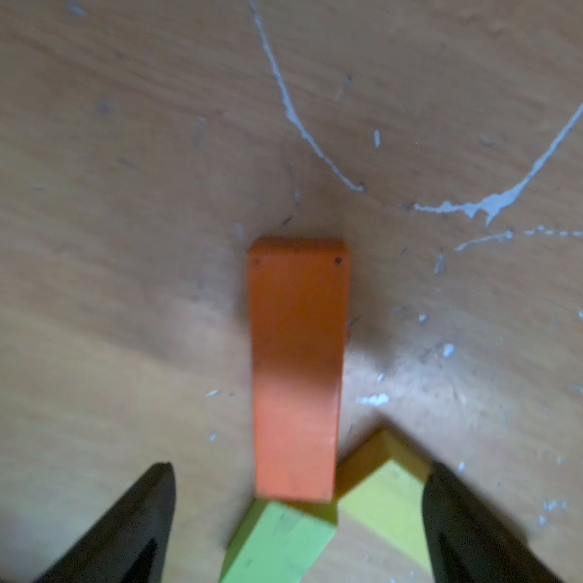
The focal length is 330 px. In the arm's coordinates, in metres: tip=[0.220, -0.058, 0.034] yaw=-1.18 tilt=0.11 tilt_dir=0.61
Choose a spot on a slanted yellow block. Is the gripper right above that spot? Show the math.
Slanted yellow block: pixel (384, 489)
Spot straight below the gripper: (292, 439)
Offset right in the picture ≈ 0.033 m
Offset up in the picture ≈ -0.024 m
Picture right, in the arm's axes = (cos(yaw), sin(yaw)) = (cos(-1.18), sin(-1.18)) = (0.381, -0.925)
Picture up, in the arm's axes = (-sin(yaw), cos(yaw)) = (0.925, 0.381)
Move = offset right × picture right + offset up × picture up = 0.033 × (0.381, -0.925) + (-0.024) × (0.925, 0.381) = (-0.010, -0.040) m
Target = tip + move = (0.220, -0.058) + (-0.010, -0.040) = (0.210, -0.098) m
Distance to move = √((-0.010)² + (-0.040)²) = 0.041 m
Lined up (within 0.02 m)? 0.041 ≥ 0.02, so no
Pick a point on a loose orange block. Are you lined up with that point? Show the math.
Loose orange block: pixel (295, 364)
Spot straight below the gripper: (292, 439)
Offset right in the picture ≈ 0.001 m
Offset up in the picture ≈ 0.027 m
Picture right, in the arm's axes = (cos(yaw), sin(yaw)) = (cos(-1.18), sin(-1.18)) = (0.381, -0.925)
Picture up, in the arm's axes = (-sin(yaw), cos(yaw)) = (0.925, 0.381)
Move = offset right × picture right + offset up × picture up = 0.001 × (0.381, -0.925) + 0.027 × (0.925, 0.381) = (0.025, 0.009) m
Target = tip + move = (0.220, -0.058) + (0.025, 0.009) = (0.245, -0.049) m
Distance to move = √(0.025² + 0.009²) = 0.027 m
Lined up (within 0.02 m)? 0.027 ≥ 0.02, so no
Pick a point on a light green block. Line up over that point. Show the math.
Light green block: pixel (277, 543)
Spot straight below the gripper: (292, 439)
Offset right in the picture ≈ -0.006 m
Offset up in the picture ≈ -0.052 m
Picture right, in the arm's axes = (cos(yaw), sin(yaw)) = (cos(-1.18), sin(-1.18)) = (0.381, -0.925)
Picture up, in the arm's axes = (-sin(yaw), cos(yaw)) = (0.925, 0.381)
Move = offset right × picture right + offset up × picture up = -0.006 × (0.381, -0.925) + (-0.052) × (0.925, 0.381) = (-0.050, -0.014) m
Target = tip + move = (0.220, -0.058) + (-0.050, -0.014) = (0.170, -0.072) m
Distance to move = √((-0.050)² + (-0.014)²) = 0.052 m
Already lined up (within 0.02 m)? 0.052 ≥ 0.02, so no
